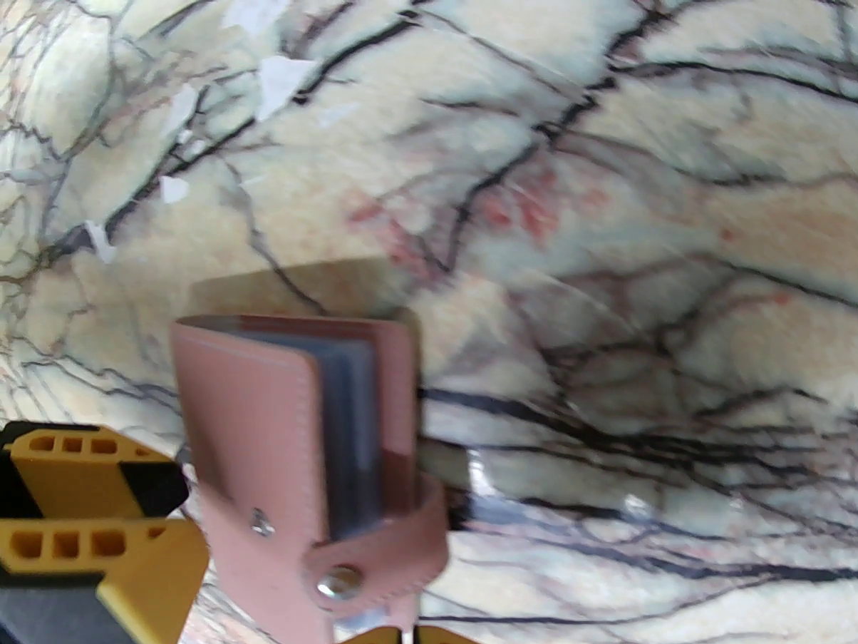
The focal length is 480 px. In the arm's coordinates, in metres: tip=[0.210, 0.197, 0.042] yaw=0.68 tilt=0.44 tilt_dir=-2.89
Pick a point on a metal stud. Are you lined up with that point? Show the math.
Metal stud: at (340, 584)
Where the gripper would land: (480, 507)
Offset right in the picture ≈ -0.024 m
Offset up in the picture ≈ -0.008 m
Picture right, in the arm's axes = (cos(yaw), sin(yaw)) = (cos(0.68), sin(0.68)) = (0.778, 0.629)
Picture up, in the arm's axes = (-sin(yaw), cos(yaw)) = (-0.629, 0.778)
Move = offset right × picture right + offset up × picture up = -0.024 × (0.778, 0.629) + (-0.008) × (-0.629, 0.778) = (-0.014, -0.021) m
New position = tip + move = (0.210, 0.197) + (-0.014, -0.021) = (0.196, 0.176) m
Length of the move = √((-0.014)² + (-0.021)²) = 0.025 m
Lined up (within 0.02 m)? 0.025 ≥ 0.02, so no
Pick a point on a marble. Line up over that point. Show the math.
Marble: at (635, 222)
Where the gripper would land: (480, 507)
Offset right in the picture ≈ 0.034 m
Offset up in the picture ≈ 0.077 m
Picture right, in the arm's axes = (cos(yaw), sin(yaw)) = (cos(0.68), sin(0.68)) = (0.778, 0.629)
Picture up, in the arm's axes = (-sin(yaw), cos(yaw)) = (-0.629, 0.778)
Move = offset right × picture right + offset up × picture up = 0.034 × (0.778, 0.629) + 0.077 × (-0.629, 0.778) = (-0.022, 0.081) m
New position = tip + move = (0.210, 0.197) + (-0.022, 0.081) = (0.188, 0.278) m
Length of the move = √((-0.022)² + 0.081²) = 0.084 m
Lined up before moving (within 0.02 m)? 0.084 ≥ 0.02, so no
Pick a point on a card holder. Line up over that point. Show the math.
Card holder: at (251, 381)
Where the gripper would land: (480, 507)
Offset right in the picture ≈ -0.050 m
Offset up in the picture ≈ 0.039 m
Picture right, in the arm's axes = (cos(yaw), sin(yaw)) = (cos(0.68), sin(0.68)) = (0.778, 0.629)
Picture up, in the arm's axes = (-sin(yaw), cos(yaw)) = (-0.629, 0.778)
Move = offset right × picture right + offset up × picture up = -0.050 × (0.778, 0.629) + 0.039 × (-0.629, 0.778) = (-0.063, -0.001) m
New position = tip + move = (0.210, 0.197) + (-0.063, -0.001) = (0.147, 0.196) m
Length of the move = √((-0.063)² + (-0.001)²) = 0.063 m
Lined up before moving (within 0.02 m)? 0.063 ≥ 0.02, so no
